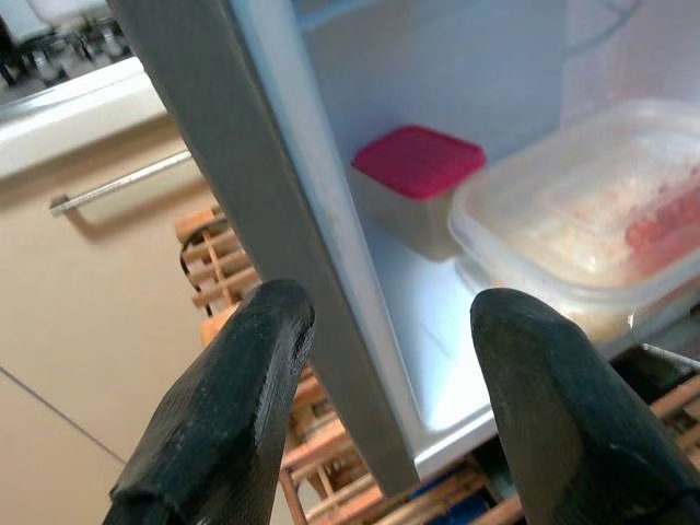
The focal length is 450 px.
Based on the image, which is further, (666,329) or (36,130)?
(36,130)

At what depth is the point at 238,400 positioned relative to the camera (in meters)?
0.06

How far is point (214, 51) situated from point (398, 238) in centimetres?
26.3

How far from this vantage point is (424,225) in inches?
13.40

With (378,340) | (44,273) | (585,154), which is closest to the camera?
(378,340)

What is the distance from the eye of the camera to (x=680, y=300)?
0.28 meters

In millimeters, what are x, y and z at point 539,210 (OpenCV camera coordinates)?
(130, -37, 311)

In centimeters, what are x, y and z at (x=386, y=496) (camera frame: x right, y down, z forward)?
(1.8, 12.9, 24.6)

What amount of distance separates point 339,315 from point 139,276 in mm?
496

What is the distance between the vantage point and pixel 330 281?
0.489ft

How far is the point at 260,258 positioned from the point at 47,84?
54.9cm

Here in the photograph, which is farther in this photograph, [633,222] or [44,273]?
[44,273]

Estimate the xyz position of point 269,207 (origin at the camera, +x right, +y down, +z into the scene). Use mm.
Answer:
(-24, -16, 125)

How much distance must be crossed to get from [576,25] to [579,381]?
1.408ft

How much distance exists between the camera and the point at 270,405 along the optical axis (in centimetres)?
6.8

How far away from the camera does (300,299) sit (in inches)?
4.02

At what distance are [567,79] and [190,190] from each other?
0.43 meters

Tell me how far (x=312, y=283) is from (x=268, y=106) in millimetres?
57

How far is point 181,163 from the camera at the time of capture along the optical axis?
526 mm

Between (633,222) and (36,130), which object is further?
(36,130)

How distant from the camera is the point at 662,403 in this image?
264mm

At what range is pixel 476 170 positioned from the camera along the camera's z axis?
29.8cm

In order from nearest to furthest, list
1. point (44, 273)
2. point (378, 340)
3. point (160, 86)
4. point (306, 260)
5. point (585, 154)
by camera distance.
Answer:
point (160, 86)
point (306, 260)
point (378, 340)
point (585, 154)
point (44, 273)
